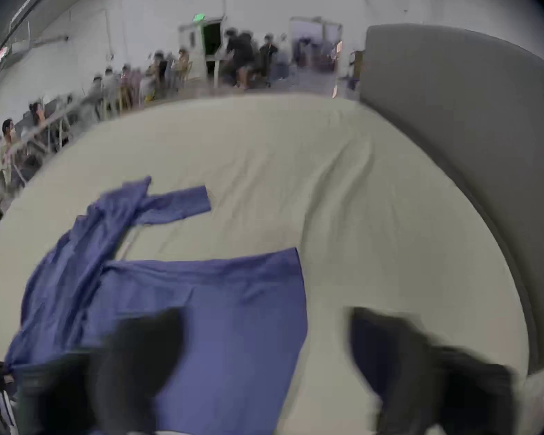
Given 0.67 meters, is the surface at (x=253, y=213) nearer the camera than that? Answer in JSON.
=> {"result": true}
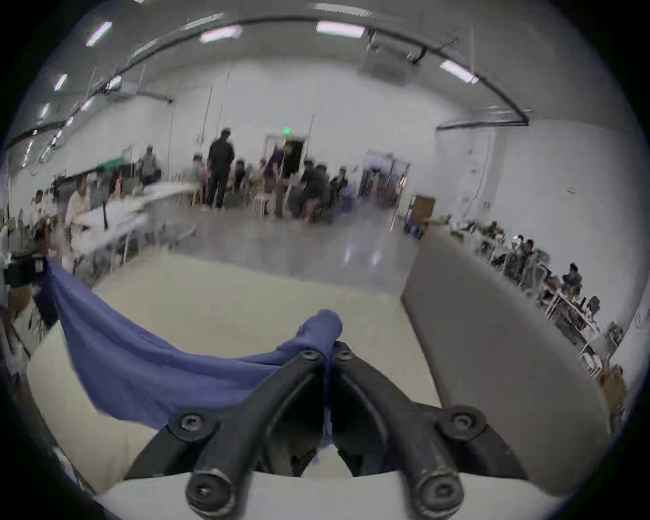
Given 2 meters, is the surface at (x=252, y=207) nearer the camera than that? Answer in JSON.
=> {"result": false}
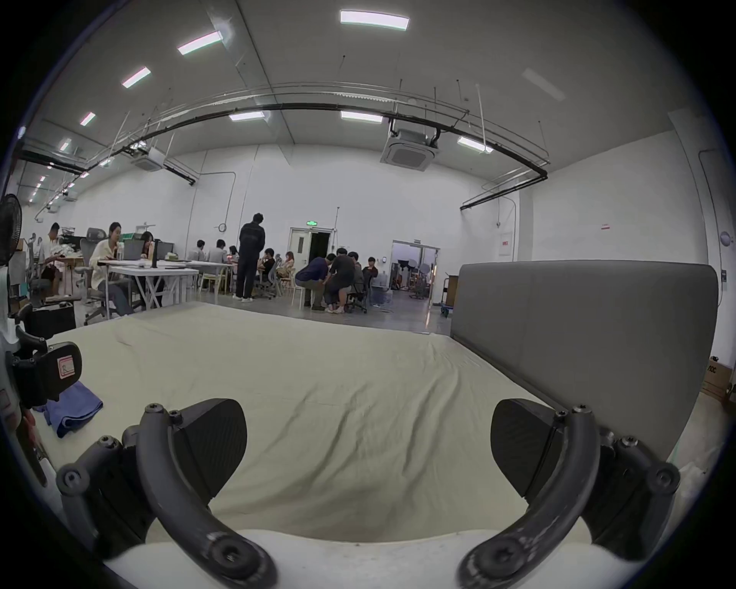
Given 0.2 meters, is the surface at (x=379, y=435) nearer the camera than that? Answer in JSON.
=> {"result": false}
